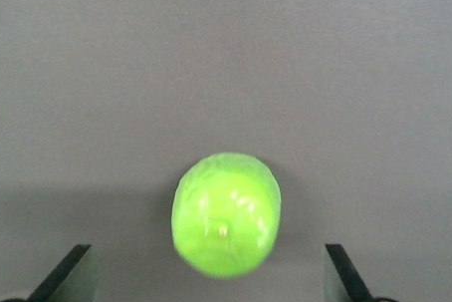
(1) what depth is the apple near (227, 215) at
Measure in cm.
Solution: ~22.9 cm
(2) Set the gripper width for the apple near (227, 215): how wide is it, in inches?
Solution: ~2.7 in
